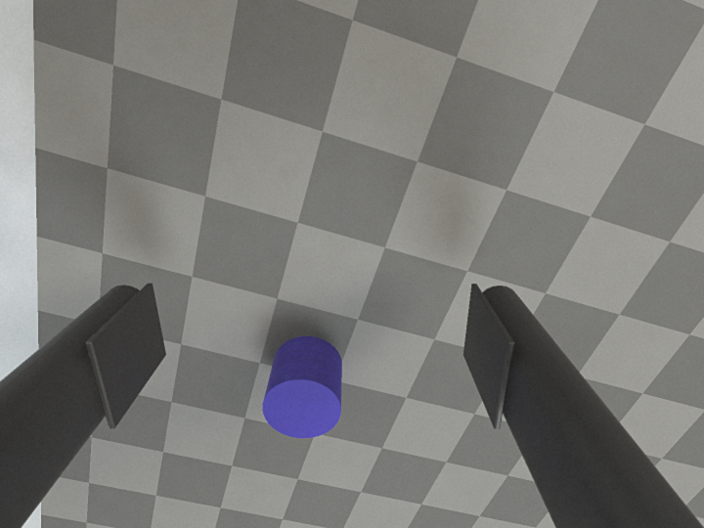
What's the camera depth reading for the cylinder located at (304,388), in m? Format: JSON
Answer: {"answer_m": 0.130}
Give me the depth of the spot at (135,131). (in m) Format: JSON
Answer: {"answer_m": 0.118}
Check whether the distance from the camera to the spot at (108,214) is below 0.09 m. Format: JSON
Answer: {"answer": false}
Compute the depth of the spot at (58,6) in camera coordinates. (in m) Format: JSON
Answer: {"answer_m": 0.104}
